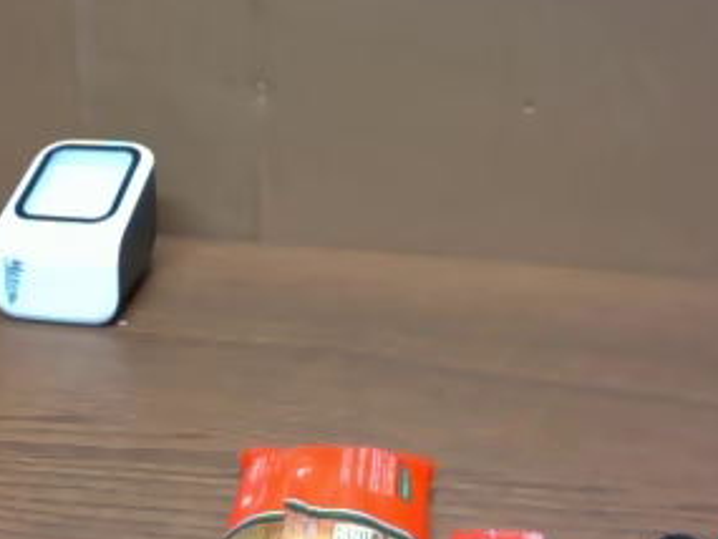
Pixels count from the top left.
Depth comparison of the surface at 648,351 and the surface at 240,258: the farther is the surface at 240,258.
The brown cardboard wall at 462,28 appears at a camera distance of 0.57 metres.
The distance of the surface at 671,283 from the brown cardboard wall at 462,28 is about 0.23 metres.
From the camera's viewpoint, the farther of the surface at 671,283 and the surface at 175,464 is the surface at 671,283.
The estimated distance from the surface at 522,144 to the surface at 240,258 is 0.22 metres.
Going straight from the surface at 285,180 to the surface at 175,464 covers 0.29 metres.
